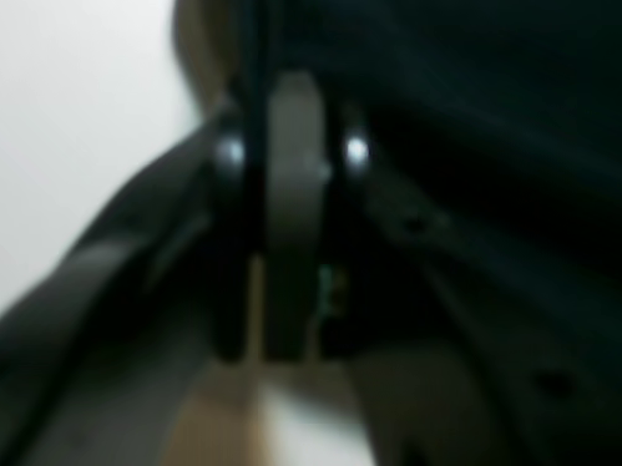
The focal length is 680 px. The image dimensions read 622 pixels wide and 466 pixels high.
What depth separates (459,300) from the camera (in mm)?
74

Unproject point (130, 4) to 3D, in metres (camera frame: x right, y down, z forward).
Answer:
(-0.042, -0.054, 0.152)

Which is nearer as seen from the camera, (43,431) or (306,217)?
(43,431)

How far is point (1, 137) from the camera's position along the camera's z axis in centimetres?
15.0

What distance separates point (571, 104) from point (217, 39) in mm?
82

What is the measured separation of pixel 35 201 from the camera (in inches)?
5.90

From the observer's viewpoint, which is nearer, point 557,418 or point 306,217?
point 557,418

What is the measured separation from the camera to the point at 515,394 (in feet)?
0.21

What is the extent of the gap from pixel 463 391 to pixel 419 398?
0.47 inches

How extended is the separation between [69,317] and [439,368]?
0.04 m

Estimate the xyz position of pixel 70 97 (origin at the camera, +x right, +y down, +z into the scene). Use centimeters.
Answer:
(-5.6, -3.1, 15.1)

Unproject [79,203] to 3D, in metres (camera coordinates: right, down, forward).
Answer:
(-0.052, -0.007, 0.150)

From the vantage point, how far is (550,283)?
0.499ft

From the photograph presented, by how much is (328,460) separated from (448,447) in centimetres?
8.5

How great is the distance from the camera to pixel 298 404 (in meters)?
0.15

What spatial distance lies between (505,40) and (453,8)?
0.046ft

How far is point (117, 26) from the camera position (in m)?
0.15

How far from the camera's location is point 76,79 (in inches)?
5.96

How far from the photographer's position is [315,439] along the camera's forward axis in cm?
15.4
